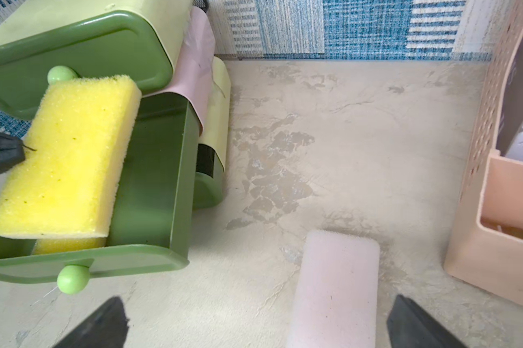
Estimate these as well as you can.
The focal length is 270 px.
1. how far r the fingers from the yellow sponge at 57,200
about 15.7 centimetres
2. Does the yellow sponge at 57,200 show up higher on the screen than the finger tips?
yes
